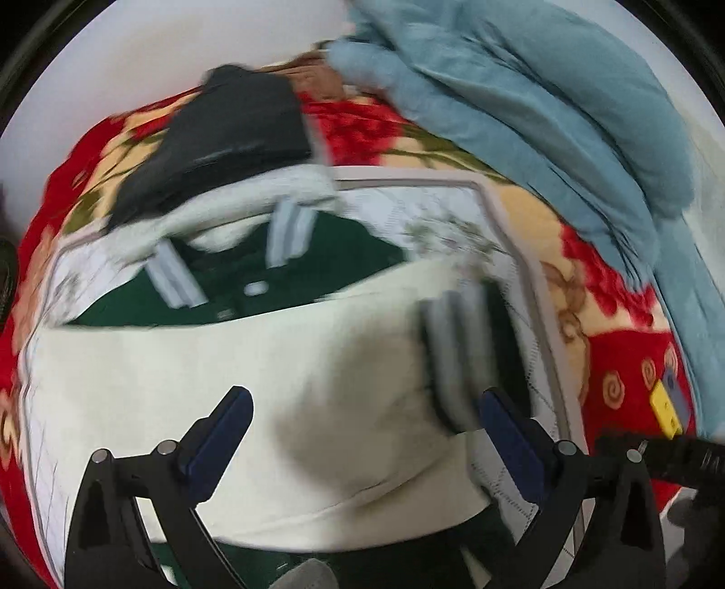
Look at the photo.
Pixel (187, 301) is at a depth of 27.3 centimeters.
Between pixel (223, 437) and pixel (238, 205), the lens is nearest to pixel (223, 437).
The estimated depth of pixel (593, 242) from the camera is 42.0 centimeters.
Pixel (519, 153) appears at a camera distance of 42.7 centimeters.
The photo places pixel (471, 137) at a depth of 46.5 centimeters.
